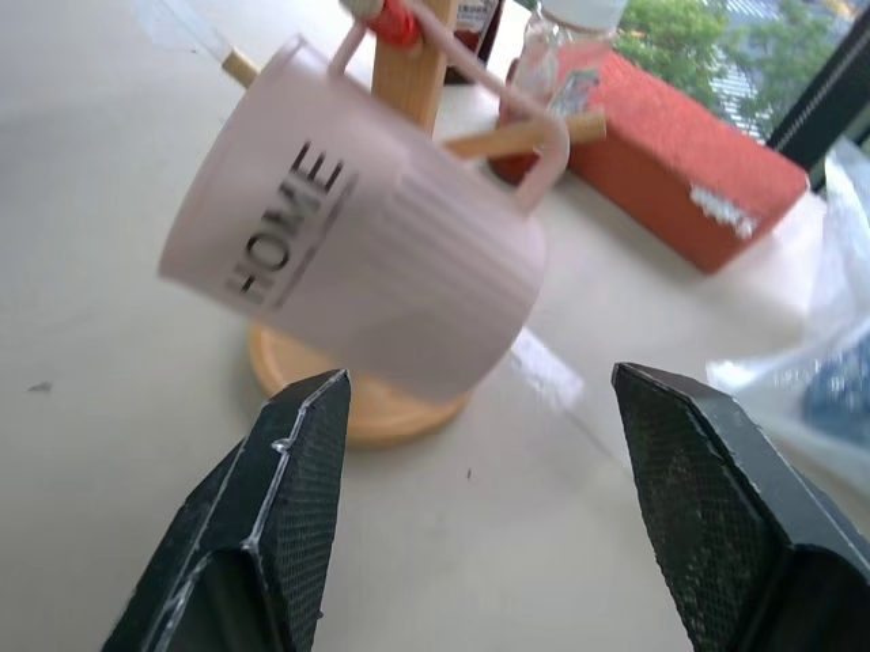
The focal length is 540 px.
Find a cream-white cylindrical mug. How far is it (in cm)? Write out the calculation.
Position in the image: (356, 265)
Opposite edges: (223, 126), (540, 285)
Span in the image = √((540 - 223)² + (285 - 126)²) = 355 px
Physical span ≈ 10.6 cm
Depth = focal length × physical span / span in the image = 540 × 10.6 / 355 = 16.1 cm
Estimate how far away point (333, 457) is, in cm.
8.8
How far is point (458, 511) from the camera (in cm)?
24.4
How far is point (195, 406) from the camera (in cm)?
24.9
